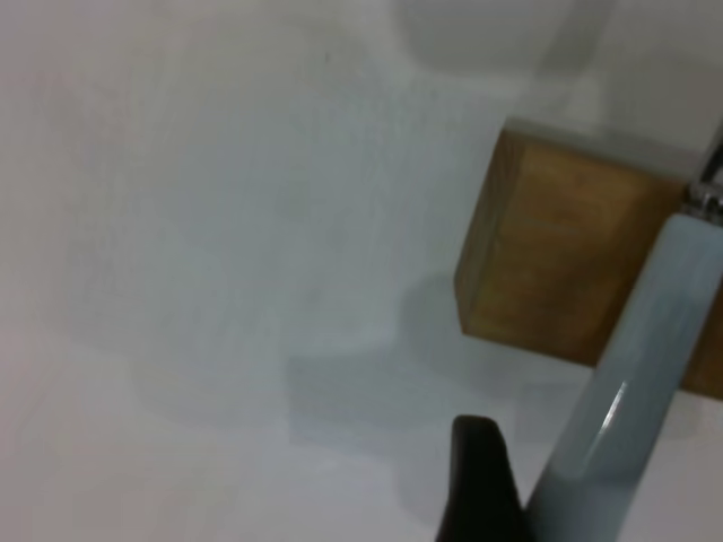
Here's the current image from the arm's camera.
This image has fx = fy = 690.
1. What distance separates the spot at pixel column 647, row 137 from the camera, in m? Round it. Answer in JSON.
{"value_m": 0.14}
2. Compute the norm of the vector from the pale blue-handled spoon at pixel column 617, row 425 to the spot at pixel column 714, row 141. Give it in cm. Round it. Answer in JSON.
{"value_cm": 6}
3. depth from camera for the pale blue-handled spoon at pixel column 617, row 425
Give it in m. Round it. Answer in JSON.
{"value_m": 0.10}
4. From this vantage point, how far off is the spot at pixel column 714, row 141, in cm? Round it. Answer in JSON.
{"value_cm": 13}
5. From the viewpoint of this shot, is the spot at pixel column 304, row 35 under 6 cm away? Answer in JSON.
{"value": false}
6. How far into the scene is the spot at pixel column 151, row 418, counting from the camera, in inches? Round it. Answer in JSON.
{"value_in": 6}
